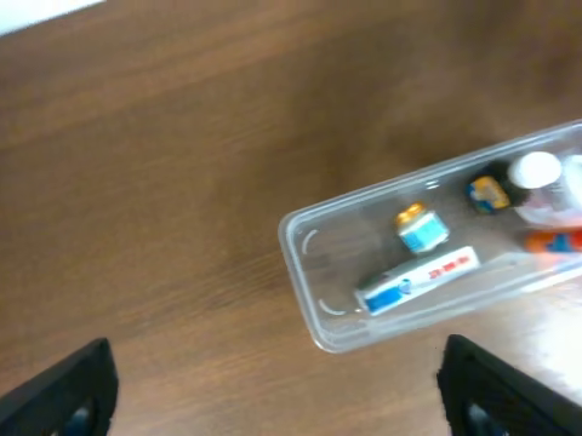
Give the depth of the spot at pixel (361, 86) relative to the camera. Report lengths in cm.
47.9 cm
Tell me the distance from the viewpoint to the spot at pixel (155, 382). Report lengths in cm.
44.4 cm
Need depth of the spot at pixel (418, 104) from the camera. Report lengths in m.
0.475 m
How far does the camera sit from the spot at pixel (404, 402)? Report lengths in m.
0.438 m
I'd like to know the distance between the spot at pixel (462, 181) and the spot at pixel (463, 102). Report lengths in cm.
9.7 cm
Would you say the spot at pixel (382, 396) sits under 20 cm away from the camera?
nope
